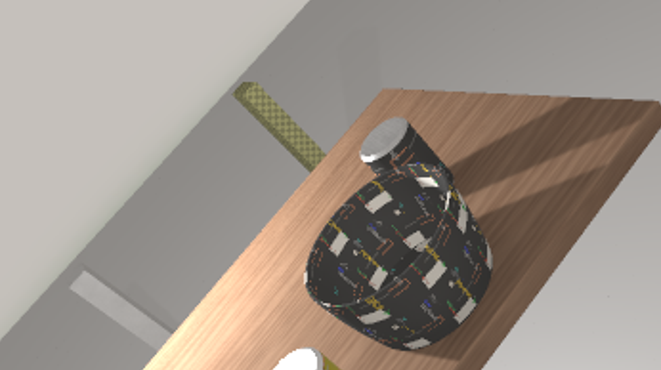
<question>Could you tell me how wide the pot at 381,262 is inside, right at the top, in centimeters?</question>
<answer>18.8</answer>
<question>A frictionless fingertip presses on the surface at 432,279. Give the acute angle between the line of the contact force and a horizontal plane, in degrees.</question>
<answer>5</answer>
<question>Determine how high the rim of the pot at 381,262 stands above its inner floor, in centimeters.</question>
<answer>10.2</answer>
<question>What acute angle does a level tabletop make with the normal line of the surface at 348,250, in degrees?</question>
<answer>7</answer>
